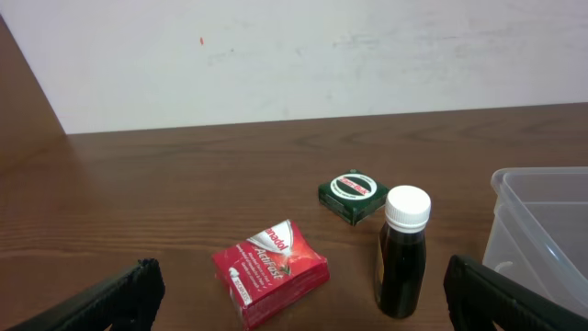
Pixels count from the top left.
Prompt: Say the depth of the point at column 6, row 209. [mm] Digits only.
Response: 444

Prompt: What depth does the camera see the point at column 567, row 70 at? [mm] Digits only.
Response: 553

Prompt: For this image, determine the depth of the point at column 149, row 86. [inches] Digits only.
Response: 24

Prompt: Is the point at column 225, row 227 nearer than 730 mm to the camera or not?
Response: Yes

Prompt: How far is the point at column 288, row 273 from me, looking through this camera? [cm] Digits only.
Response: 26

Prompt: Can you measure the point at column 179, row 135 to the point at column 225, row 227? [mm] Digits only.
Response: 324

